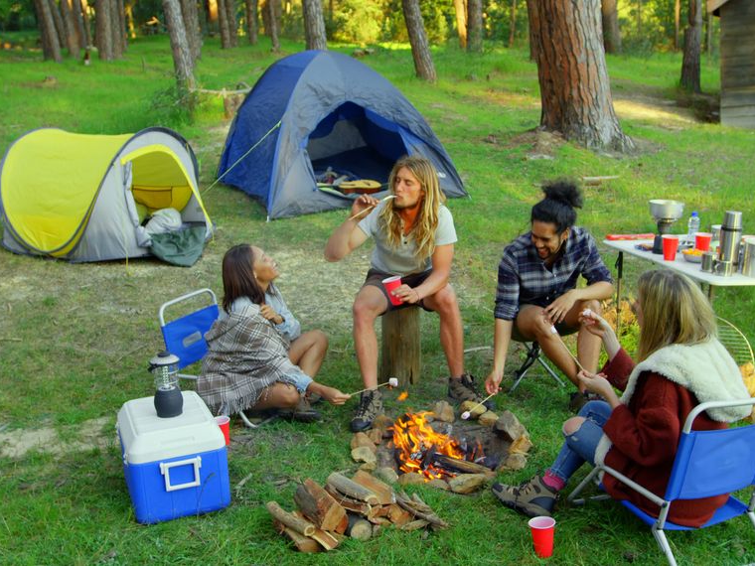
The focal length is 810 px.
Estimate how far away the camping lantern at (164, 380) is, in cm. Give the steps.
Edge pixels: (162, 351), (169, 418)
Physical size ~ 26.4 cm
Size in the image = sqrt((169 - 162)**2 + (418 - 351)**2) = 67 px
Depth = focal length * physical size / size in the image = 810 * 26.4 / 67 = 319.2 cm
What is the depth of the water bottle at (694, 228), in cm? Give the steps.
Edge pixels: (694, 210), (692, 245)
Physical size ~ 19.3 cm
Size in the image = sqrt((694 - 692)**2 + (245 - 210)**2) = 35 px
Depth = focal length * physical size / size in the image = 810 * 19.3 / 35 = 446.7 cm
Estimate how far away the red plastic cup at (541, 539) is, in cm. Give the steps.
Edge pixels: (541, 516), (541, 558)
Physical size ~ 15.0 cm
Size in the image = 558 - 516 = 42 px
Depth = focal length * physical size / size in the image = 810 * 15.0 / 42 = 289.3 cm
